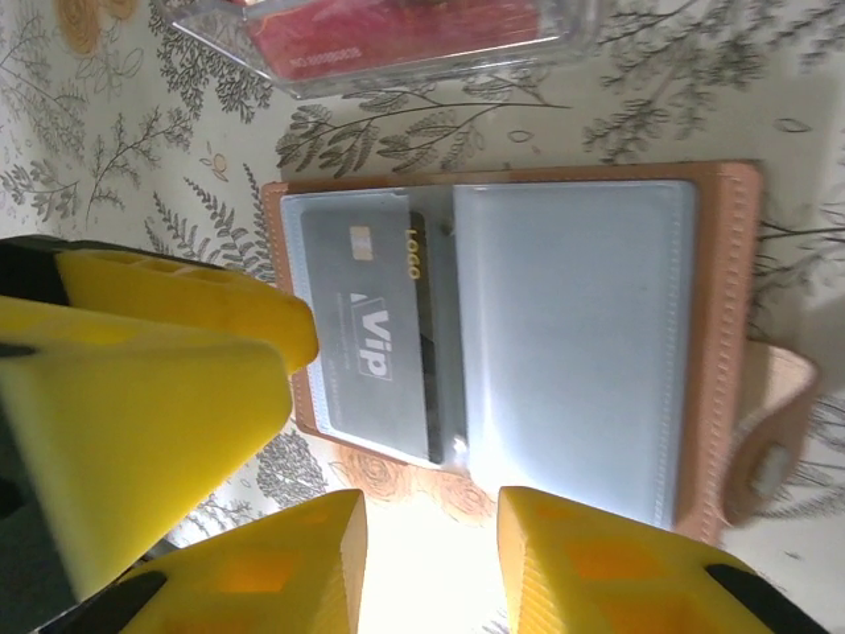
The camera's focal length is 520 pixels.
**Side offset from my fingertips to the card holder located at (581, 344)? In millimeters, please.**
40 millimeters to the right

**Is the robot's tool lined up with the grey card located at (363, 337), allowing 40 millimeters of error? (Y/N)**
Y

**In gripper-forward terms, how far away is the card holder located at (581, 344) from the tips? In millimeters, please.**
50 millimeters

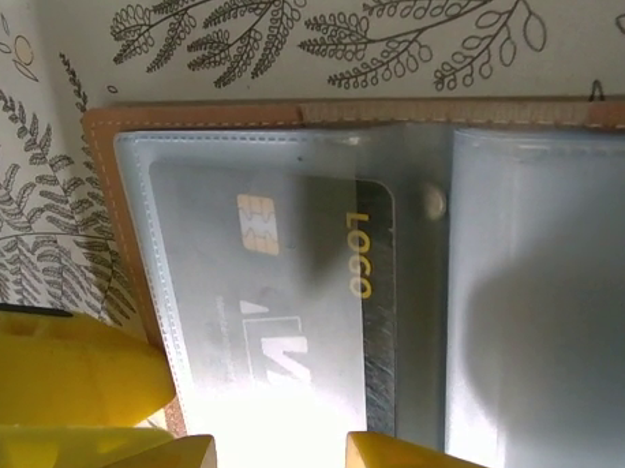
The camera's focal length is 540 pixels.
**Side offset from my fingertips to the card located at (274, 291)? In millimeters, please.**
1 millimeter to the left

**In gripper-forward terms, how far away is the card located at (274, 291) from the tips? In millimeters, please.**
21 millimeters

